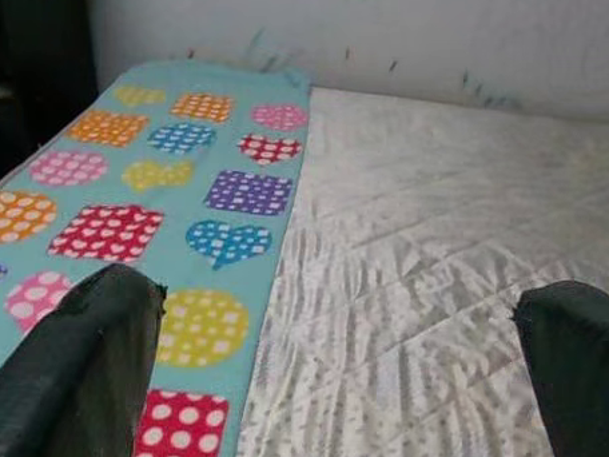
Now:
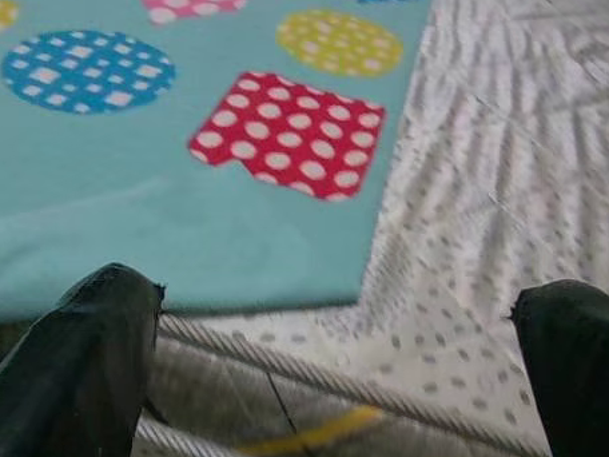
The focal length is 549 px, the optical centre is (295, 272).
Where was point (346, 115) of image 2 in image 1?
[195, 417]
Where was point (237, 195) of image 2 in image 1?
out of view
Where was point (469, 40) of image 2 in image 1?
[312, 285]
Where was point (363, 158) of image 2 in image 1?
out of view
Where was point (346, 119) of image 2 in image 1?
[195, 422]
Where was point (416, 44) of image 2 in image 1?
[262, 307]
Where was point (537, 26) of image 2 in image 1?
[373, 250]
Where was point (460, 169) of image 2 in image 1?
[297, 448]
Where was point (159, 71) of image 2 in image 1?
hidden
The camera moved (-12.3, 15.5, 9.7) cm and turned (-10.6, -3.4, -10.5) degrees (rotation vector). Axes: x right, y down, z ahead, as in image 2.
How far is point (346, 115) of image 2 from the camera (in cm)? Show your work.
In image 1: (195, 417)
Lens distortion: small
With the camera's turn undone = (195, 417) rotated by (10.6, 3.4, 10.5) degrees = (216, 295)
Shift in y = 295 - 115 = 180 px
Pixels from centre = 295 - 272 = 23 px
Depth = (focal length · move down - pixels from centre · move ahead) / shift = (549 · 15.5 - 23 · 9.7) / 180 = (8509.5 - 223.1) / 180 = 8286.4 / 180 = 46.0 cm
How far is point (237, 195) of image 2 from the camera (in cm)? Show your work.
In image 1: out of view, so can't triangulate
Depth by eye ≈ 37.2 cm
